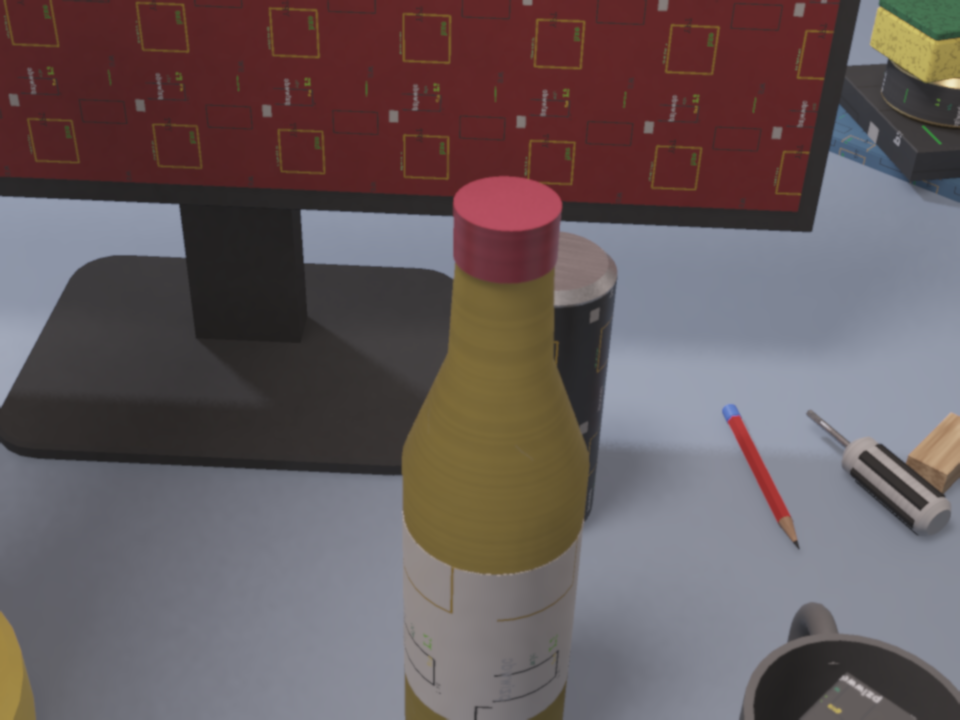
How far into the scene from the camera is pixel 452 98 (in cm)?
58.2

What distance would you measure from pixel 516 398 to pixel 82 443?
30.3cm

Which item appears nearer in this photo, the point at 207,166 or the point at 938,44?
the point at 207,166

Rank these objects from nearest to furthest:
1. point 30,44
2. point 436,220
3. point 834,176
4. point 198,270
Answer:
point 30,44 < point 198,270 < point 436,220 < point 834,176

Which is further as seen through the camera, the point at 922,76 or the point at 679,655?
the point at 922,76

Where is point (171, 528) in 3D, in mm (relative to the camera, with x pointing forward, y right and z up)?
(581, -138, -75)

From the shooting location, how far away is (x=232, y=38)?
569 millimetres

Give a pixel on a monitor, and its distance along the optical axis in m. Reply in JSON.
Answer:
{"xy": [362, 142], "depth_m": 0.597}

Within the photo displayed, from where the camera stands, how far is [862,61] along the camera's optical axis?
1.015 m

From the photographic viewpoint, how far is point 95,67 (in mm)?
580

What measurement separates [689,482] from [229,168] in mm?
262

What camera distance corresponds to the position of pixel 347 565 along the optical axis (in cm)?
56.6

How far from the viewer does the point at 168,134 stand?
598mm

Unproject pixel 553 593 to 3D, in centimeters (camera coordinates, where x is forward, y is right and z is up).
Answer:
(42.2, 2.4, -7.6)

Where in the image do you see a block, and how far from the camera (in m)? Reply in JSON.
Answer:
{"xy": [939, 454], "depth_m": 0.612}

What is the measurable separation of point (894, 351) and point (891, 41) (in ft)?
0.812

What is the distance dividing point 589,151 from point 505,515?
0.825 ft

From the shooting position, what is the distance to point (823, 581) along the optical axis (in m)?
0.566

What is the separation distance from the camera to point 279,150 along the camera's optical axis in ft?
1.972
